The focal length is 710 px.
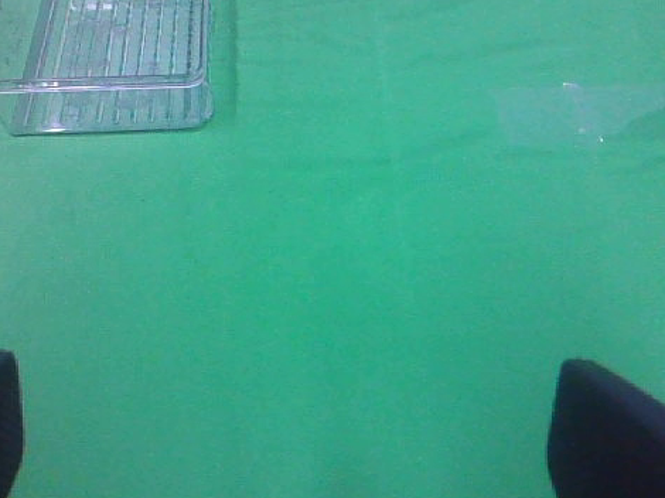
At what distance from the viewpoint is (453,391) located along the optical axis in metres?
0.345

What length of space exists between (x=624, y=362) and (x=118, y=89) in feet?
1.007

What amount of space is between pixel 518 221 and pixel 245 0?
0.814 feet

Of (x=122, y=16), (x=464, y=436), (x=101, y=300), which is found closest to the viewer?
(x=464, y=436)

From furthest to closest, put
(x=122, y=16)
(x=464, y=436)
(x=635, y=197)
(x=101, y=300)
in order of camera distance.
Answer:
(x=122, y=16) → (x=635, y=197) → (x=101, y=300) → (x=464, y=436)

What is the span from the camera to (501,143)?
427 mm

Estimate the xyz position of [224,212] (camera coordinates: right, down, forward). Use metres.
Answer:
(-0.061, -0.020, 0.395)

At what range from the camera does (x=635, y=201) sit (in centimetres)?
40.7

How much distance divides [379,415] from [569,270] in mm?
130

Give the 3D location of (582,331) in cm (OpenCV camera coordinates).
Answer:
(12.4, 4.1, 36.4)

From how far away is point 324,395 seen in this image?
0.341 metres

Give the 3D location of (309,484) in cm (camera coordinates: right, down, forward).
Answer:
(-1.1, 10.5, 32.0)

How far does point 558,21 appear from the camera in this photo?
0.486 metres

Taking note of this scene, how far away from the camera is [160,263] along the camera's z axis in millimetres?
377

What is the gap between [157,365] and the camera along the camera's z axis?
0.346 metres

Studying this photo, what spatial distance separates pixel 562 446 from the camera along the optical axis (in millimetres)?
122

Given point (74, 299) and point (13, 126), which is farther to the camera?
point (13, 126)

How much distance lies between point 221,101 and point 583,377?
362 mm

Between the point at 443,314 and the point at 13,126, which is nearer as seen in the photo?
the point at 443,314

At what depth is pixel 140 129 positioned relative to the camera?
1.395ft

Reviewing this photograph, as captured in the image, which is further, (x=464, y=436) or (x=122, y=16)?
(x=122, y=16)

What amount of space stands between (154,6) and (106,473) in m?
0.321

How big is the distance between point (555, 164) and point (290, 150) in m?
0.154
